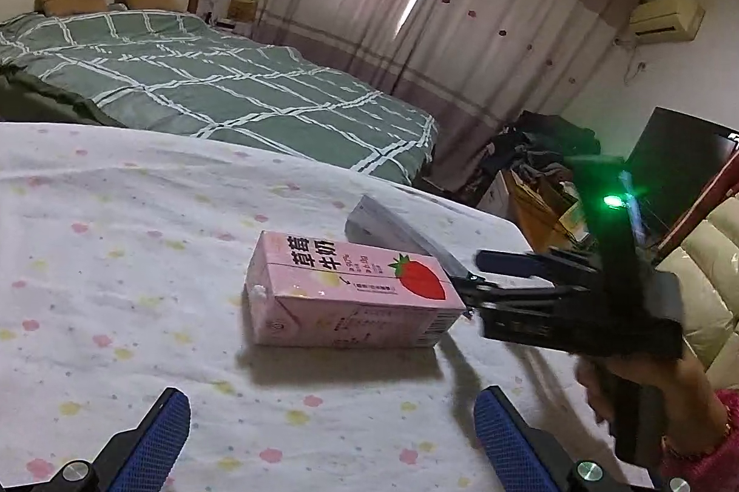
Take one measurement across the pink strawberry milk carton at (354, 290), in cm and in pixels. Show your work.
Real size: about 5.8 cm
Endpoints: (352, 347), (357, 244)
Size in the image = sqrt((357 - 352)^2 + (347 - 244)^2) = 103 px
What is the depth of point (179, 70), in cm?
105.9
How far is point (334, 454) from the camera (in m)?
0.158
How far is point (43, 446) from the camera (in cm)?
10.5
